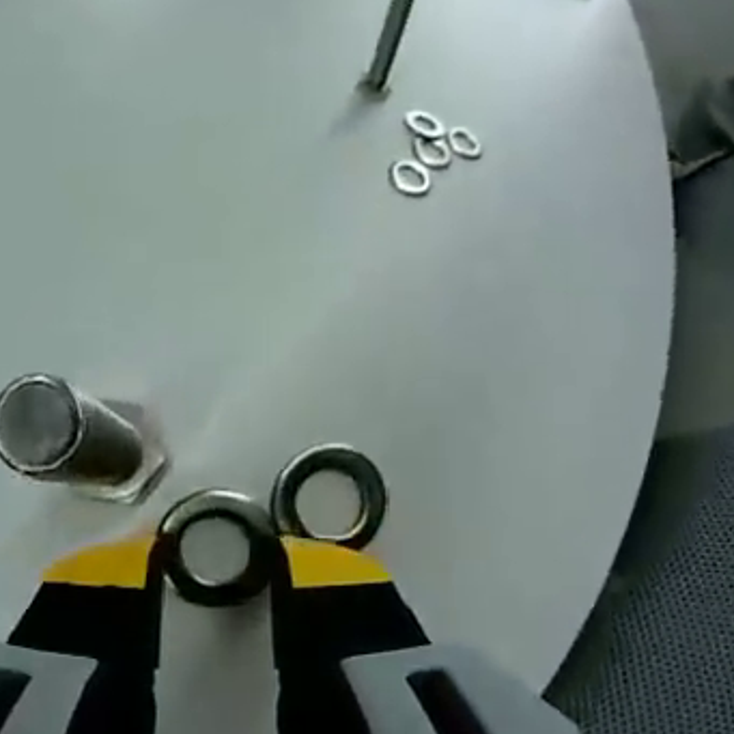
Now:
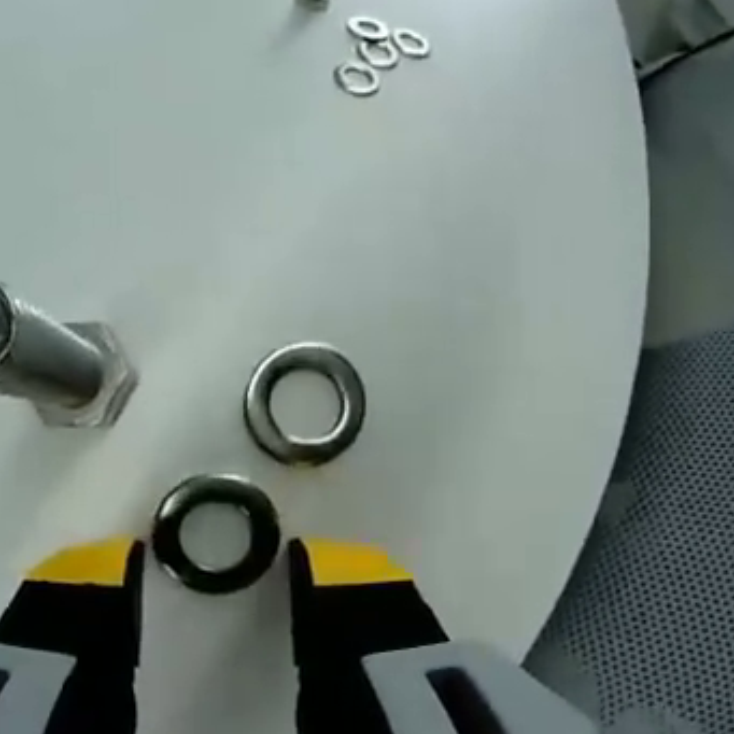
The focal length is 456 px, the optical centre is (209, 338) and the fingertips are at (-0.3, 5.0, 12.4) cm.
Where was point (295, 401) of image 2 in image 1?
[321, 499]
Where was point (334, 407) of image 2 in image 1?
[356, 507]
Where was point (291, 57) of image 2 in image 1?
[347, 148]
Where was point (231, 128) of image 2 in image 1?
[284, 218]
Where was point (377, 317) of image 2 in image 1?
[405, 423]
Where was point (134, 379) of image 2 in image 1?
[169, 463]
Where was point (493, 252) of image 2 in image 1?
[519, 362]
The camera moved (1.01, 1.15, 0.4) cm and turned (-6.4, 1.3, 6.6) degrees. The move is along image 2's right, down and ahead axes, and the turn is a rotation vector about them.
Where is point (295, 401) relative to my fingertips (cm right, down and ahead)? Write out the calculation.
Match in image 1: (321, 499)
Lens distortion: too large to triangulate
Estimated depth ≈ 13.1 cm
Right of the camera = (x - centre x) · depth / focal length = (295 - 209) · 13.1 / 456 = 2.5 cm
Down from the camera = (y - centre y) · depth / focal length = (401 - 338) · 13.1 / 456 = 1.8 cm
From the fingertips = (right, down, depth) - fingertips = (2.5, 1.8, 13.1) - (-0.3, 5.0, 12.4) = (2.8, -3.2, 0.7) cm
If I closed now, would that point be between the fingertips? no
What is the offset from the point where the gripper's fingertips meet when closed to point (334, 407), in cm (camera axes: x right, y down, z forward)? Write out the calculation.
Match in image 1: (356, 507)
Lens distortion: too large to triangulate
Estimated depth ≈ 13.0 cm
Right of the camera = (x - centre x) · depth / focal length = (334 - 209) · 13.0 / 456 = 3.6 cm
Down from the camera = (y - centre y) · depth / focal length = (407 - 338) · 13.0 / 456 = 2.0 cm
From the fingertips = (right, down, depth) - fingertips = (3.6, 2.0, 13.0) - (-0.3, 5.0, 12.4) = (3.9, -3.0, 0.6) cm
If I closed now, would that point be between the fingertips? no
